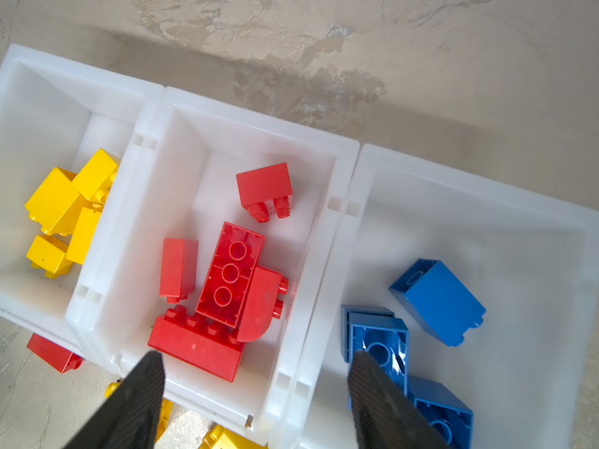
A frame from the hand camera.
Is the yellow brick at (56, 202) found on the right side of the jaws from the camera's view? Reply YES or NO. NO
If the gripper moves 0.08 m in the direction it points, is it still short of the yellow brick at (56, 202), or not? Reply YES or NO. YES
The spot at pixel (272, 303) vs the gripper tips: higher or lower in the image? higher
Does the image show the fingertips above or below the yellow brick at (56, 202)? below
